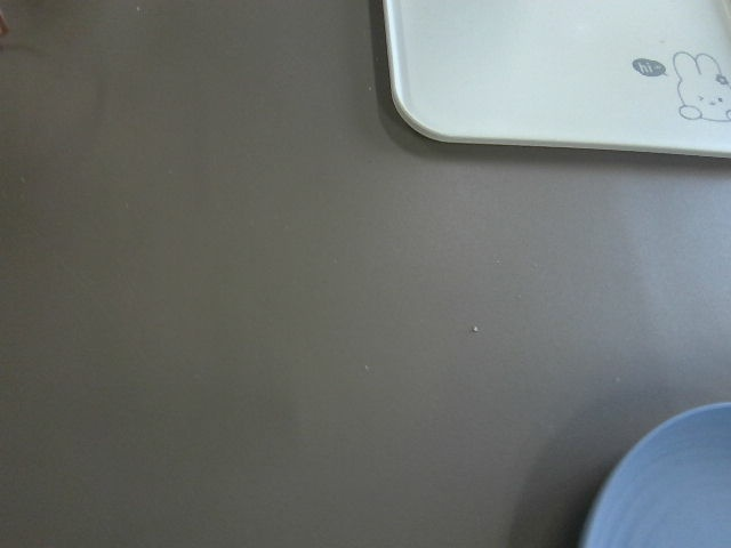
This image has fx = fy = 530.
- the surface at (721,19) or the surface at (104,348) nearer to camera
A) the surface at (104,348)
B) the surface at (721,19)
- A
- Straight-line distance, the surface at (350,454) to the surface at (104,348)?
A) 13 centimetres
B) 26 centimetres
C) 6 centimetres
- A
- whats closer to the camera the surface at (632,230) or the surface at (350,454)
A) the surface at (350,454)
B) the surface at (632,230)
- A
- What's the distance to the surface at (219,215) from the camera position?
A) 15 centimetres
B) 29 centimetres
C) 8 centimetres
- B
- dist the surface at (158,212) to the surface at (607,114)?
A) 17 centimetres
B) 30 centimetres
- B
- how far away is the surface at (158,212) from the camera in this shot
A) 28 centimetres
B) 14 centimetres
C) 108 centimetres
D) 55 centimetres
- A
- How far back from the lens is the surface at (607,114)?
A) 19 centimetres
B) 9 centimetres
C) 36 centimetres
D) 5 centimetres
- C
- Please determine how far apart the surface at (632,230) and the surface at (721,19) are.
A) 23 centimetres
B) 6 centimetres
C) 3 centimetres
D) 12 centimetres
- A
